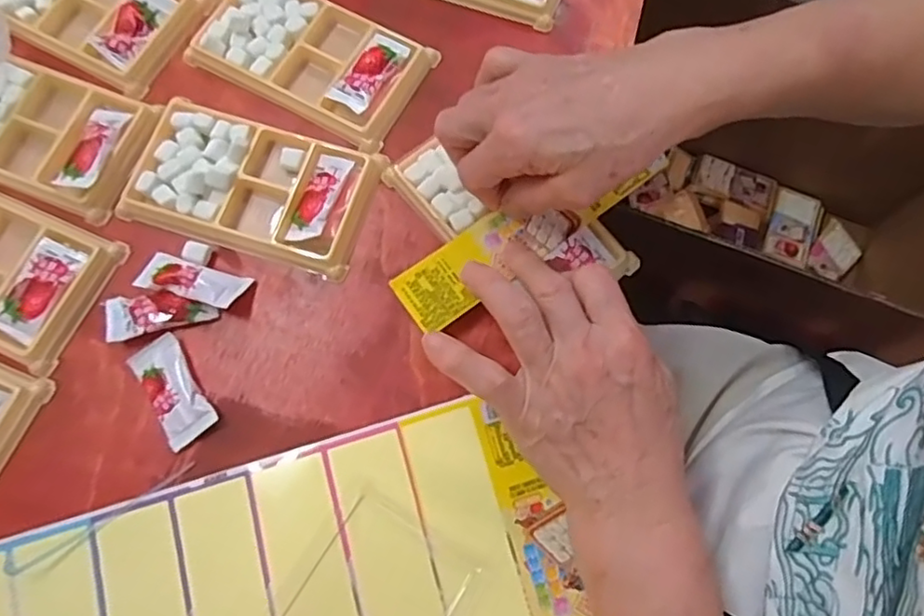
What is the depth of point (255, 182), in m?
0.360
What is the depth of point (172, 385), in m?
0.338
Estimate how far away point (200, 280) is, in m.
0.347
